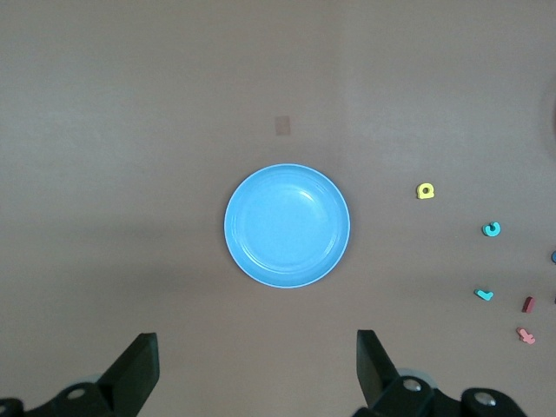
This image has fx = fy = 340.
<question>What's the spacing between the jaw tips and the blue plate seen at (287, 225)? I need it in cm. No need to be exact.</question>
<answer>39</answer>
